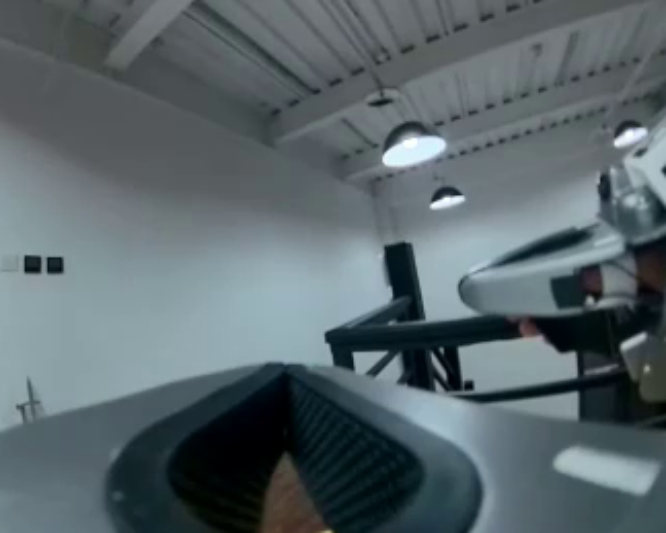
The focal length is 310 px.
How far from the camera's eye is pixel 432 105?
134.27 inches

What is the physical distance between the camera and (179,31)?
60.78 inches

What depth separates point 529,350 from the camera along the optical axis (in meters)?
4.593

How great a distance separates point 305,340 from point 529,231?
4328 mm

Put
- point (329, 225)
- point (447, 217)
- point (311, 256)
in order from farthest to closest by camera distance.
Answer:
point (447, 217)
point (329, 225)
point (311, 256)

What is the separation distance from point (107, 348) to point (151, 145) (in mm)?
1319

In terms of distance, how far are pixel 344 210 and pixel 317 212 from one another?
0.862 meters

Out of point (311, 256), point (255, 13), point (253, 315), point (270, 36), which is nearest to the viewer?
point (255, 13)

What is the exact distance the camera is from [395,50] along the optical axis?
2249 millimetres

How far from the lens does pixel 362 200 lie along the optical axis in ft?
17.372

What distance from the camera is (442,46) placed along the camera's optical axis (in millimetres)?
2120

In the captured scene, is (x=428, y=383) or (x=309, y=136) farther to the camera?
(x=309, y=136)

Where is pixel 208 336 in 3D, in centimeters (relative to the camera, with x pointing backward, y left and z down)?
(-202.9, 84.5, 50.5)

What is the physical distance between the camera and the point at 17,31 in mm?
817

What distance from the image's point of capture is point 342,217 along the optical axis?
172.62 inches

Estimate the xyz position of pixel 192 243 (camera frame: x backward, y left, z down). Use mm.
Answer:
(-1979, 965, -142)

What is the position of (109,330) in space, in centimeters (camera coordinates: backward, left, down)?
(-141.0, 118.3, 38.5)

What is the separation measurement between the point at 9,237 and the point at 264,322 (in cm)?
193.3

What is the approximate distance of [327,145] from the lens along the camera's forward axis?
13.144 ft

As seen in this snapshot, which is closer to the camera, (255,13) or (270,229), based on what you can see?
(255,13)

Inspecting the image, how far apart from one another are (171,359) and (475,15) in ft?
11.016

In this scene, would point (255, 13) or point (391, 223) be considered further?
point (391, 223)

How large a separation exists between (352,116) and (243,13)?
6.410 feet
